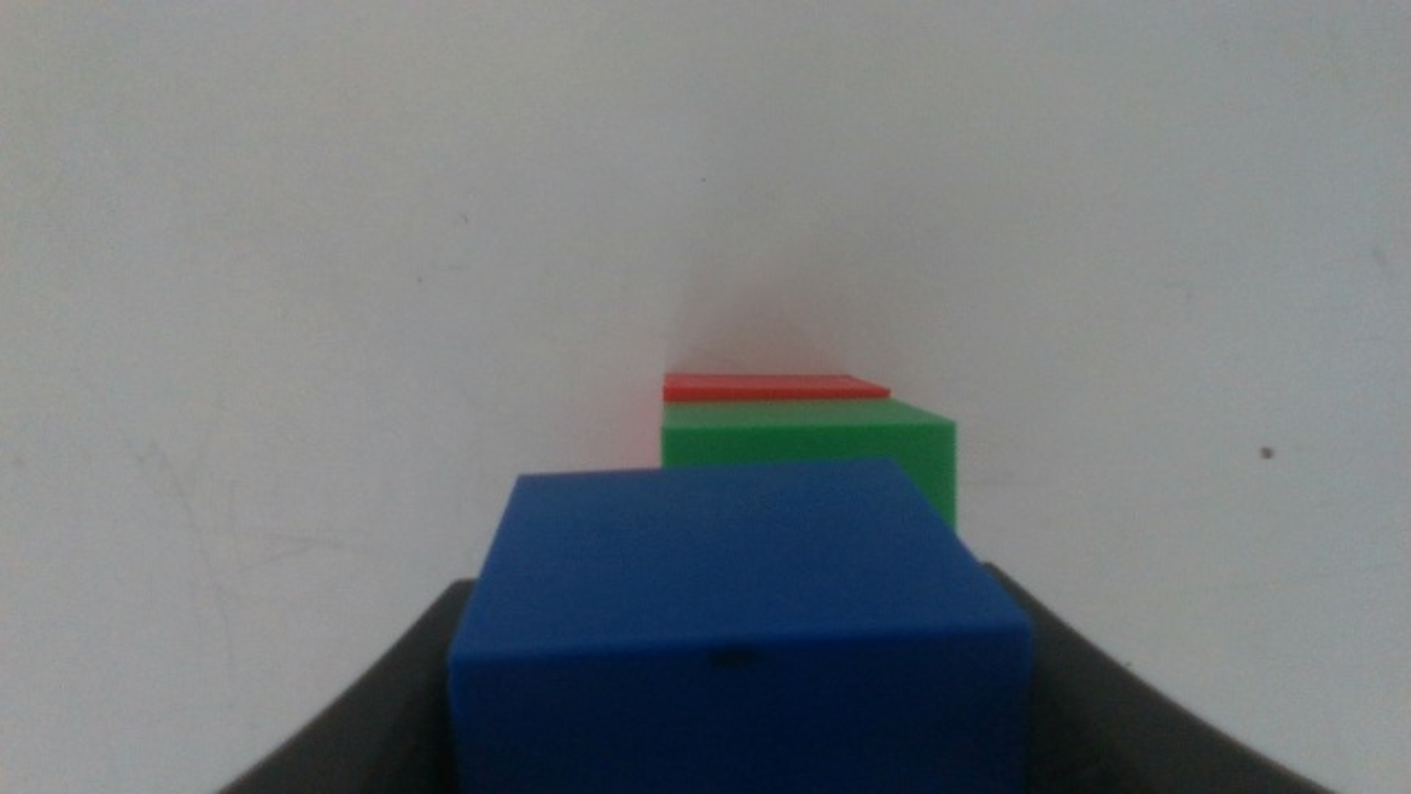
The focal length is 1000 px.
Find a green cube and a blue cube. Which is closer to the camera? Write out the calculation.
Green cube: pixel (781, 428), depth ≈ 18.4 cm
Blue cube: pixel (741, 629), depth ≈ 9.1 cm
Comparison: 9.1 < 18.4
Closer: blue cube
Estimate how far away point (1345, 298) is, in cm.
26.7
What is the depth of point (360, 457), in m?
0.261
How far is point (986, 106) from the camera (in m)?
0.263
